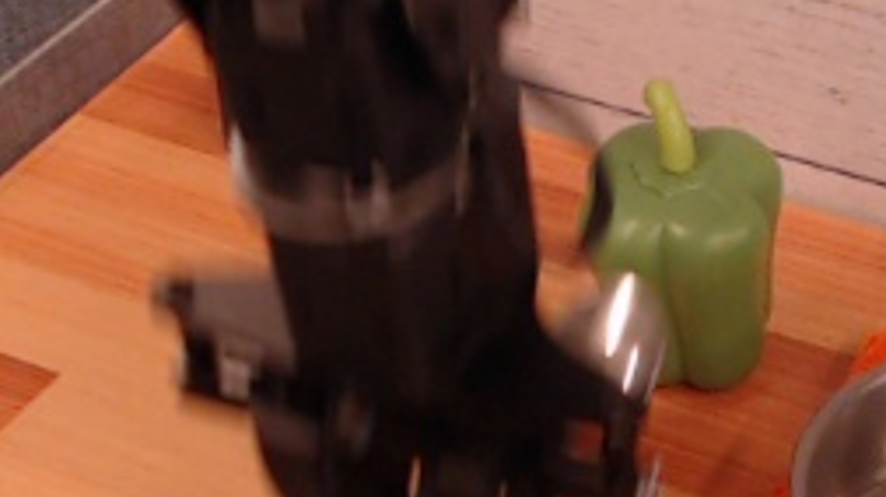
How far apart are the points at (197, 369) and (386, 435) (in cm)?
4.3
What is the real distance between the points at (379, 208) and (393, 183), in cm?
0.5
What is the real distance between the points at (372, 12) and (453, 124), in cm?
3.8
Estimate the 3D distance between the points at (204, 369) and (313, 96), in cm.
9.5
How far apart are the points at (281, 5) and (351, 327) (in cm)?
6.5
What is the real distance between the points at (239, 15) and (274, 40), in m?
0.006
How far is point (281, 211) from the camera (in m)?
0.351
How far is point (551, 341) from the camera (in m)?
0.392
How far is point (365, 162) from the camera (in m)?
0.348
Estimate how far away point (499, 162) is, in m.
0.384
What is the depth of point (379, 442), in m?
0.411
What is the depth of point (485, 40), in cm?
35.6
